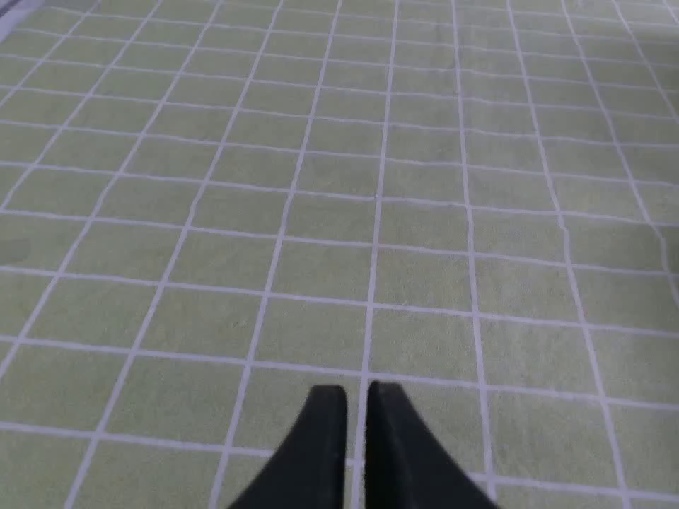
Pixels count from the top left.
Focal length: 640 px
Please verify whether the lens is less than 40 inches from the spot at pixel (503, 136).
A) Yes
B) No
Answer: A
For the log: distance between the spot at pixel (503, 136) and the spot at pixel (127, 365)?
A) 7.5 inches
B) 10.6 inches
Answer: B
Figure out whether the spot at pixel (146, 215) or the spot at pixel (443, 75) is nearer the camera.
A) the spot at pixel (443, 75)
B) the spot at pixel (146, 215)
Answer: B
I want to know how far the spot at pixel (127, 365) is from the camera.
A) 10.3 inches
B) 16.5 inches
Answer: A
